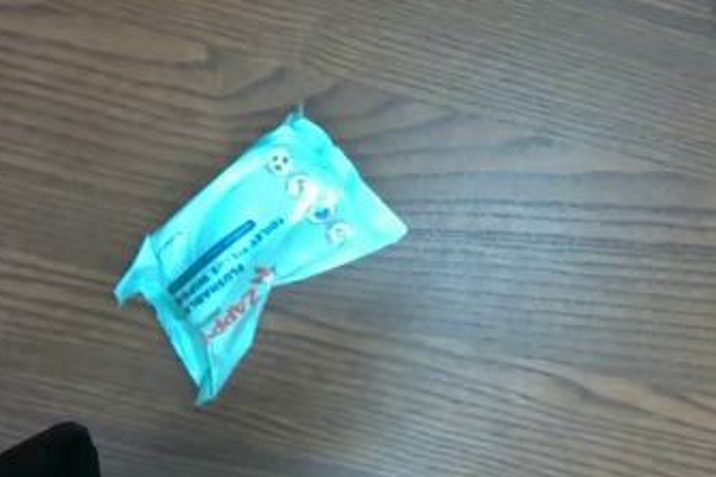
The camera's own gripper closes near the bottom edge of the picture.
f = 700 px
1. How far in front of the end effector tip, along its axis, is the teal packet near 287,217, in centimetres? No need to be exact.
22 centimetres.
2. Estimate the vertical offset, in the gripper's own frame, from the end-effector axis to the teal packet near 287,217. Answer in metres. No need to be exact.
Go 0.07 metres down.
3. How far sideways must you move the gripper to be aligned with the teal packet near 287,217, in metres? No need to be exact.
Approximately 0.08 metres to the left.
